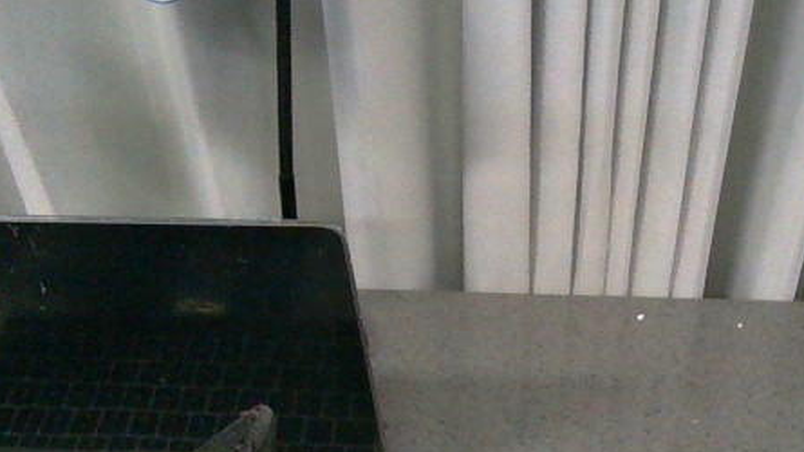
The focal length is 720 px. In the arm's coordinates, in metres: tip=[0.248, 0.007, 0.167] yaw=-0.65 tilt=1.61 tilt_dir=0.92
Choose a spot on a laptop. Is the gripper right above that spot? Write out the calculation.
Laptop: pixel (74, 402)
Spot straight below the gripper: below the image
Error right in the image ≈ -0.246 m
Error up in the image ≈ 0.233 m
Image right, in the arm's axes = (cos(yaw), sin(yaw)) = (cos(-0.65), sin(-0.65)) = (0.796, -0.605)
Image up, in the arm's axes = (-sin(yaw), cos(yaw)) = (0.605, 0.796)
Move = error right × image right + error up × image up = -0.246 × (0.796, -0.605) + 0.233 × (0.605, 0.796) = (-0.055, 0.334) m
Goal = tip + move = (0.248, 0.007) + (-0.055, 0.334) = (0.193, 0.341) m
Distance to move = √((-0.055)² + 0.334²) = 0.338 m
Lined up (within 0.02 m)? 0.338 ≥ 0.02, so no
